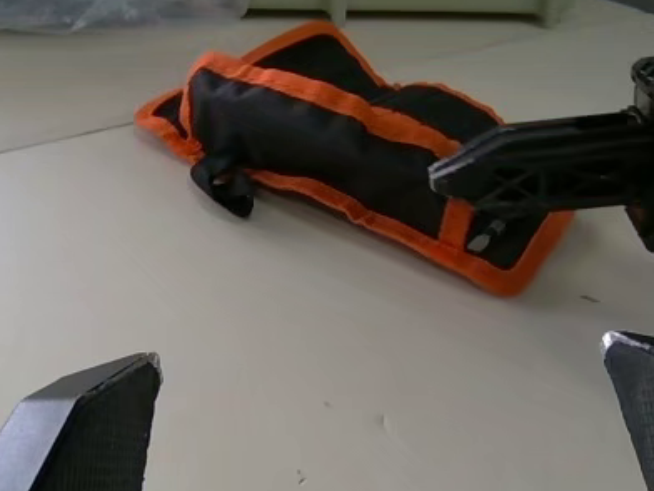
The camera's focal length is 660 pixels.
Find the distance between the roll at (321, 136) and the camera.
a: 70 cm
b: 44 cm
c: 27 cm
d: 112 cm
c: 27 cm
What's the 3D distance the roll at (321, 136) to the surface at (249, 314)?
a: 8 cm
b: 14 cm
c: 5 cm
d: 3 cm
a: 8 cm
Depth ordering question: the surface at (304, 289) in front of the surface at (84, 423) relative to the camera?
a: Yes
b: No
b: No
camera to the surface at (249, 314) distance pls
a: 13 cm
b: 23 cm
b: 23 cm
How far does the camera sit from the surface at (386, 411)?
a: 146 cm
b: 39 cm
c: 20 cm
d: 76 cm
c: 20 cm
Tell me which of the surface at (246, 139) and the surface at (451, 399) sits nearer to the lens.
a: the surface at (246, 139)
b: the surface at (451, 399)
b: the surface at (451, 399)
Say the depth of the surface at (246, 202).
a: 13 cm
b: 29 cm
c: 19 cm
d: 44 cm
b: 29 cm
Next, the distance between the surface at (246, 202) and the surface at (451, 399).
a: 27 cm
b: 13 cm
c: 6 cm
b: 13 cm
